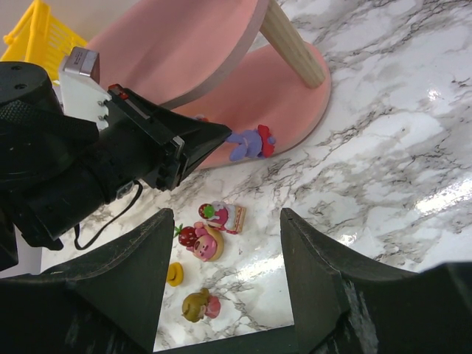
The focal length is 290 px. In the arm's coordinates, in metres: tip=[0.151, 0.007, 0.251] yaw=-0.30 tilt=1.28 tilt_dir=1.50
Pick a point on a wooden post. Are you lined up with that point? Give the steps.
Wooden post: pixel (277, 29)
Where the gripper would land if lowered vertically: (360, 249)
Error right in the image ≈ -0.012 m
Error up in the image ≈ 0.211 m
Image right, in the arm's axes = (cos(yaw), sin(yaw)) = (cos(-0.30), sin(-0.30)) = (0.955, -0.296)
Image up, in the arm's axes = (-sin(yaw), cos(yaw)) = (0.296, 0.955)
Move = error right · image right + error up · image up = -0.012 · (0.955, -0.296) + 0.211 · (0.296, 0.955) = (0.051, 0.205) m
Target = tip + move = (0.151, 0.007) + (0.051, 0.205) = (0.202, 0.212) m
Distance to move = √(0.051² + 0.205²) = 0.211 m
Lined up (within 0.02 m)? 0.211 ≥ 0.02, so no
